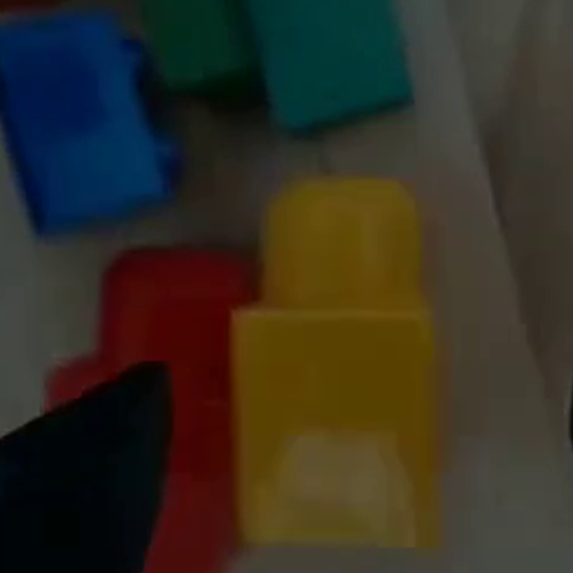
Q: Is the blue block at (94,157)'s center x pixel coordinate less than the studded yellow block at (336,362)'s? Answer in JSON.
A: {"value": "yes"}
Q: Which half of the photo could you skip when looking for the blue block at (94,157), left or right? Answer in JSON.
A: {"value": "right"}
